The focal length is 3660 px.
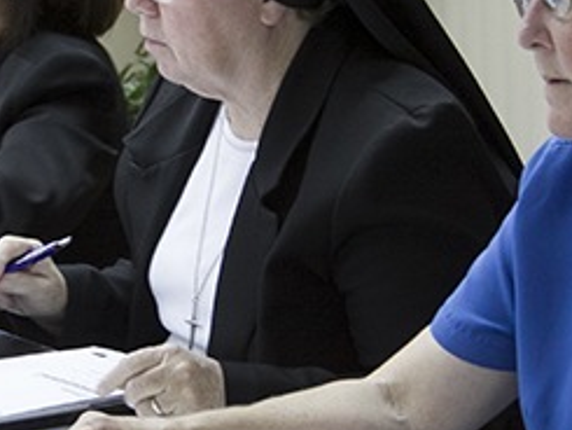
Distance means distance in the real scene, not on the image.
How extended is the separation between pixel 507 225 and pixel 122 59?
7.97 m

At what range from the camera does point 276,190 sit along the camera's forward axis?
441 cm

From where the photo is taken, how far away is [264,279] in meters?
4.33

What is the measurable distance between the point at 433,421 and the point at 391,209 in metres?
0.58

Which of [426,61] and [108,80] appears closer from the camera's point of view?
[426,61]

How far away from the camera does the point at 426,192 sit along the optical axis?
13.8 feet

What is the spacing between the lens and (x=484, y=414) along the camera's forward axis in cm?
372

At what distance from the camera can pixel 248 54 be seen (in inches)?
179

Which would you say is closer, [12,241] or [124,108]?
[12,241]

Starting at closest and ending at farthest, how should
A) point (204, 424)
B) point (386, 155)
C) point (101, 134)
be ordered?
1. point (204, 424)
2. point (386, 155)
3. point (101, 134)

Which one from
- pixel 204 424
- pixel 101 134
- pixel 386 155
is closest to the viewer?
pixel 204 424

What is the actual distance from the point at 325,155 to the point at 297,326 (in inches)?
8.1

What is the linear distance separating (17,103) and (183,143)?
2.66 ft

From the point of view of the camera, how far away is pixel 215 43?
452cm

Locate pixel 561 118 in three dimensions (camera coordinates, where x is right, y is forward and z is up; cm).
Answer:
(25, 338, 9)

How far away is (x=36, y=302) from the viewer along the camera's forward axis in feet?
15.4

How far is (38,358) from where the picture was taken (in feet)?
13.9

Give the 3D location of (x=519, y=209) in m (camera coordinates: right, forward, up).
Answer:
(0.23, 3.59, 0.01)

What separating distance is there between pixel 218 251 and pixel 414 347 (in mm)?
906

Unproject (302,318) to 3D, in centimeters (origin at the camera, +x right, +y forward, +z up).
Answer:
(2, 435, -12)

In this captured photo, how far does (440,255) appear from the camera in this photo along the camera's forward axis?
4.21 m

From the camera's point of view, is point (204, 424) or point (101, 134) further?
point (101, 134)

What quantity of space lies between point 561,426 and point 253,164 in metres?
1.08
